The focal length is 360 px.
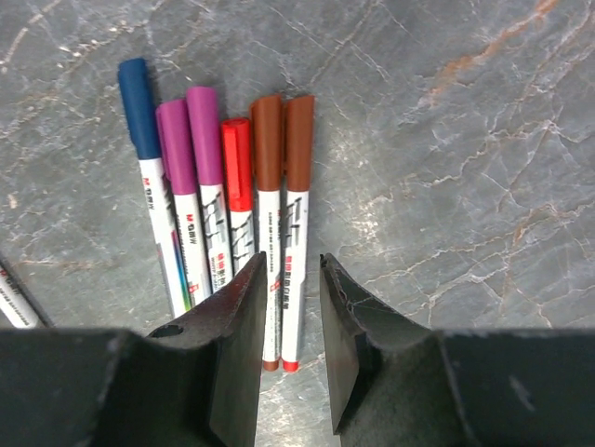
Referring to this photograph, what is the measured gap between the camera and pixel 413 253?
0.19 meters

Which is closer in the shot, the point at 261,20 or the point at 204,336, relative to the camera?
the point at 204,336

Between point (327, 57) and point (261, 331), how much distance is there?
0.12m

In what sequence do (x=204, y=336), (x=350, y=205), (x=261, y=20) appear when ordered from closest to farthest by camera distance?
(x=204, y=336), (x=261, y=20), (x=350, y=205)

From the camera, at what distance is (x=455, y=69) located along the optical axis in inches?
6.32

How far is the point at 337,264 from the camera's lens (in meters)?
0.13

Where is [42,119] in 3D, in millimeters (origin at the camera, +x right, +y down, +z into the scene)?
(-118, -48, 165)

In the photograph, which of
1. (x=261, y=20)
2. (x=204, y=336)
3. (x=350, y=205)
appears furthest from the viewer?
(x=350, y=205)

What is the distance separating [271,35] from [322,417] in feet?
0.69

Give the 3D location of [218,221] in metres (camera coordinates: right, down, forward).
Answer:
(-0.036, -0.002, 0.169)

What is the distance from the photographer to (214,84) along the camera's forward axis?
6.36 inches

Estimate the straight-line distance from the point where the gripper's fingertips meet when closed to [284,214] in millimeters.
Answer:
37

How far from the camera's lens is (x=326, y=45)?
157mm

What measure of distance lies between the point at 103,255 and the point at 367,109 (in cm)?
15.0

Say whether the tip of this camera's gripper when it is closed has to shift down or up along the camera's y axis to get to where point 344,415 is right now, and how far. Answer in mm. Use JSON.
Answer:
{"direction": "down", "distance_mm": 25}

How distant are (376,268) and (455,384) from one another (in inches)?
6.21

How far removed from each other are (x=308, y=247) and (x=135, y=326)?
10.5 cm

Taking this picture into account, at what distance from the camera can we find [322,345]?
7.95 inches

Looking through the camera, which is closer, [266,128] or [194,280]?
[266,128]

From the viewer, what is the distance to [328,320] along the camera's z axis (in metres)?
0.11

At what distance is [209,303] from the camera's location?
0.09 metres

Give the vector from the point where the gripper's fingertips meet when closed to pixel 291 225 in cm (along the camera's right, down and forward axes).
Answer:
(-0.1, -1.6, 2.3)

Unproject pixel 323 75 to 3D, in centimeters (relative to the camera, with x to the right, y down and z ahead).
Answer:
(1.1, -6.6, 16.1)

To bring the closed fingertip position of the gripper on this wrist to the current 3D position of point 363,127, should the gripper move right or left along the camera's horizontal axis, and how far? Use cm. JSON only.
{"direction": "right", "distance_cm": 3.2}

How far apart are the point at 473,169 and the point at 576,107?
0.172 ft

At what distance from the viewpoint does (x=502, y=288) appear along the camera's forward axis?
0.19m
